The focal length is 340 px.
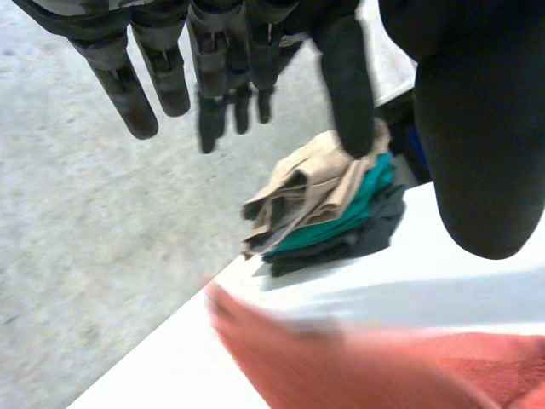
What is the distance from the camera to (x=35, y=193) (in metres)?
0.59

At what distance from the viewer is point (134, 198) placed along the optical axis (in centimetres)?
71.5

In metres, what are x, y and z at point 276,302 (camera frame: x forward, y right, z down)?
(0.463, 0.004, 0.132)

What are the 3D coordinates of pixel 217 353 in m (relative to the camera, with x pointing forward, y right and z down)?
(0.421, -0.071, 0.184)

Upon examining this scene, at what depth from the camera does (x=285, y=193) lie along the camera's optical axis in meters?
0.44

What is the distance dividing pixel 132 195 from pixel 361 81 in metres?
0.66

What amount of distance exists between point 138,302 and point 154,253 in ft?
0.34

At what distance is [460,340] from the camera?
225 mm

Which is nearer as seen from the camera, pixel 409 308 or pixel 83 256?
pixel 409 308

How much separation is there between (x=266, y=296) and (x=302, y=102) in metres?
0.92

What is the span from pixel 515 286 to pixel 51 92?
2.623ft

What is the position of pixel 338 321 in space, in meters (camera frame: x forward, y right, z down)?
(0.342, 0.067, 0.117)

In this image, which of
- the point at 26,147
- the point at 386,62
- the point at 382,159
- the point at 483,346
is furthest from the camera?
the point at 386,62

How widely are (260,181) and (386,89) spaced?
1233mm

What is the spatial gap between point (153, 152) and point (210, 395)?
0.58 m

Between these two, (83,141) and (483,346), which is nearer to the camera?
(483,346)

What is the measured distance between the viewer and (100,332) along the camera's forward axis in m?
0.60

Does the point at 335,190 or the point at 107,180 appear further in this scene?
the point at 107,180

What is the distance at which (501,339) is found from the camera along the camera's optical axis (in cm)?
21.5

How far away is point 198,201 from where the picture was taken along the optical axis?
2.706 feet

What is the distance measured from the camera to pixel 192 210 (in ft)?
2.65

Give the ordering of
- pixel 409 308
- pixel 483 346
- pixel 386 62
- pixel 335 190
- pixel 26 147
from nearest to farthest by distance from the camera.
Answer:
pixel 483 346 < pixel 409 308 < pixel 335 190 < pixel 26 147 < pixel 386 62

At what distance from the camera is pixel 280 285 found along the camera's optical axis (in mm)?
513
